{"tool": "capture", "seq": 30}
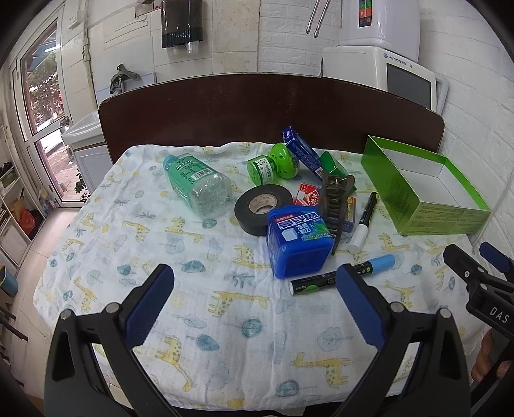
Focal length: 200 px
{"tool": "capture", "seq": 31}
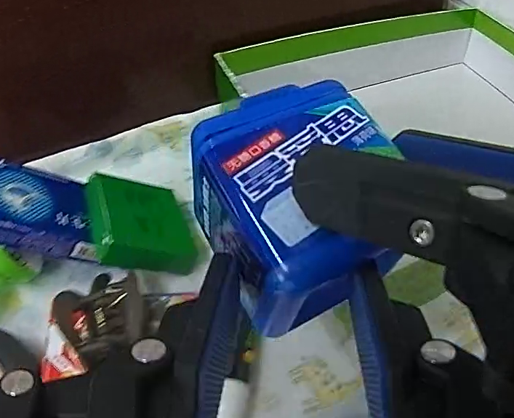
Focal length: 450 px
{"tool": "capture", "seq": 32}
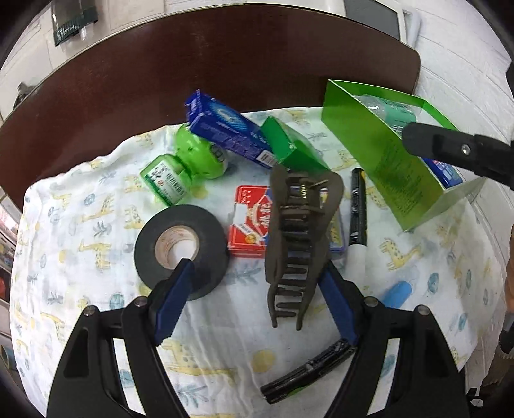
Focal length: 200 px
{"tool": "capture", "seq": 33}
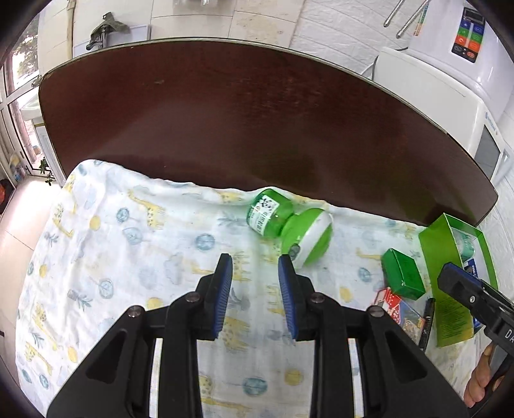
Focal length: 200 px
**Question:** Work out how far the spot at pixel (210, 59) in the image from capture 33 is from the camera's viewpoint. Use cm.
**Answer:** 11.0

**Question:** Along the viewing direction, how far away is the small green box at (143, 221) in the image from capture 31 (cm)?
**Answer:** 24.9

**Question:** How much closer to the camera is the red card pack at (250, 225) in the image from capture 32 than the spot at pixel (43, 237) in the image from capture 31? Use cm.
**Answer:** 7.6

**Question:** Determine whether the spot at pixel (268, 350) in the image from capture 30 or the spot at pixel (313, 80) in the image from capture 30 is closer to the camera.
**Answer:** spot at pixel (268, 350) in the image from capture 30

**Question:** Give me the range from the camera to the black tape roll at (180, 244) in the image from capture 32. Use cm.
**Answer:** 15.3

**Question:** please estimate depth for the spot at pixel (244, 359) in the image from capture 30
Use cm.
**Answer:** 13.3

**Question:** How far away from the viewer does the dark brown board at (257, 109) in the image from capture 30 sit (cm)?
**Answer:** 32.7

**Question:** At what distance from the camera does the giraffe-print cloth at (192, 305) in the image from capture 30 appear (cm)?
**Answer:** 17.0

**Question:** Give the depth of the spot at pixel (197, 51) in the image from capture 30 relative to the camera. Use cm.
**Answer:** 56.6

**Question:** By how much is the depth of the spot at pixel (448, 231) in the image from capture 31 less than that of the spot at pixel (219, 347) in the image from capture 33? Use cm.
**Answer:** 6.6

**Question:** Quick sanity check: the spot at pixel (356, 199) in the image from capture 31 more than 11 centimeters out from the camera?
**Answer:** no

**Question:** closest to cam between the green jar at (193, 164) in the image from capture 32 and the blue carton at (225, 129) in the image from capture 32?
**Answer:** blue carton

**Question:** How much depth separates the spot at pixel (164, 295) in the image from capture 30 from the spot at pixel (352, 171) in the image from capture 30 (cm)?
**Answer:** 26.4

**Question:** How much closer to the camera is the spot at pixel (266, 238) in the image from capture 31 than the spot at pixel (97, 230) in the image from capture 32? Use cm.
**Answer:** 5.6

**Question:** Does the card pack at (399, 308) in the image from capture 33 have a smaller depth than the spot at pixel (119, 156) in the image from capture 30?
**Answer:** yes

